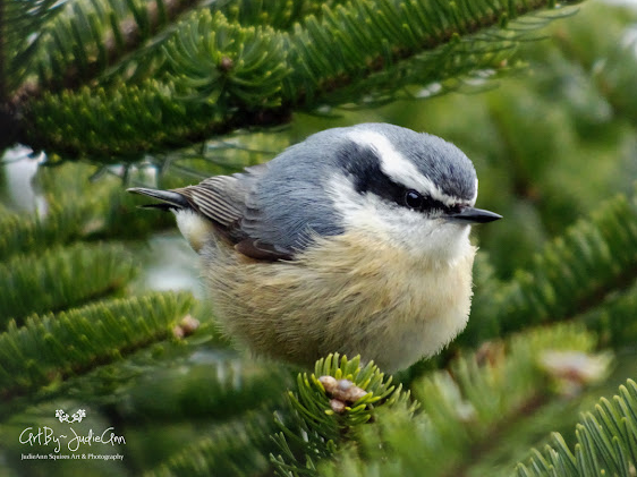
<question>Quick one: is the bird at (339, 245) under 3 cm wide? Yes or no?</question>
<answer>No.</answer>
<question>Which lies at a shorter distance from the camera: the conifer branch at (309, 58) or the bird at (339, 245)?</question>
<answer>conifer branch</answer>
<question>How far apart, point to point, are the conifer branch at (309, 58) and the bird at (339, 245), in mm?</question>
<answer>64</answer>
